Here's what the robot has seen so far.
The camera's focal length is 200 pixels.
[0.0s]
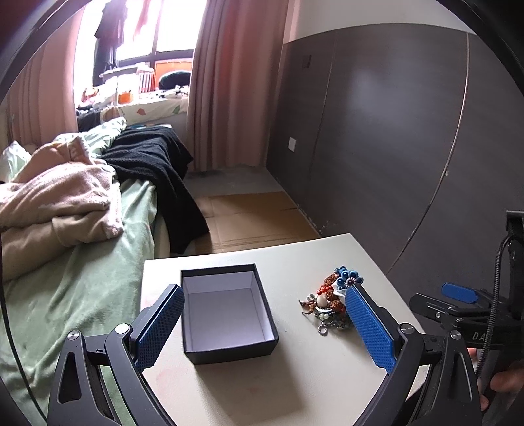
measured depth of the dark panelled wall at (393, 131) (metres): 0.574
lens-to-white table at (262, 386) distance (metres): 0.187
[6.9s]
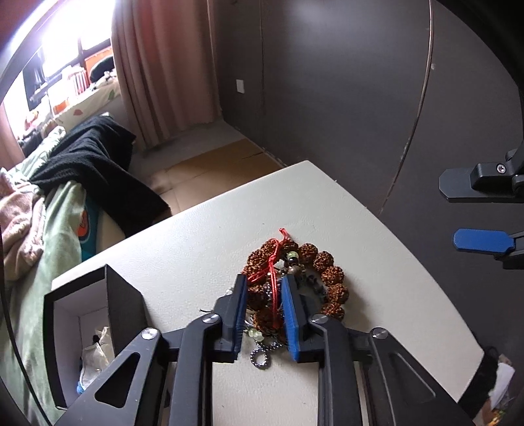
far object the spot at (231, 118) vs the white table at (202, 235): spot at (231, 118)
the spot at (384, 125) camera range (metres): 0.422
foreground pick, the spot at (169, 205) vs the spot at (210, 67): spot at (169, 205)
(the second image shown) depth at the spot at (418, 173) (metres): 0.393
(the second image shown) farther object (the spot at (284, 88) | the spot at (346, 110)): spot at (284, 88)
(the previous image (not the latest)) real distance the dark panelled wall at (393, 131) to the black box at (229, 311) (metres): 0.778
